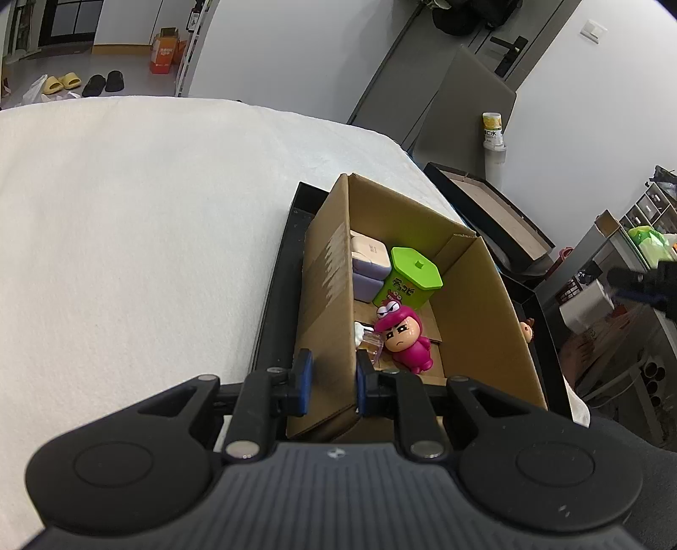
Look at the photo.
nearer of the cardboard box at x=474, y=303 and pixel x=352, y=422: Pixel x=352, y=422.
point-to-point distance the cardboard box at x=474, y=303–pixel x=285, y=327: 0.17 m.
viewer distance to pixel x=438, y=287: 0.27 m.
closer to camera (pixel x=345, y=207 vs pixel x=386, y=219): Pixel x=345, y=207.
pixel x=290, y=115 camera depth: 0.55 m.
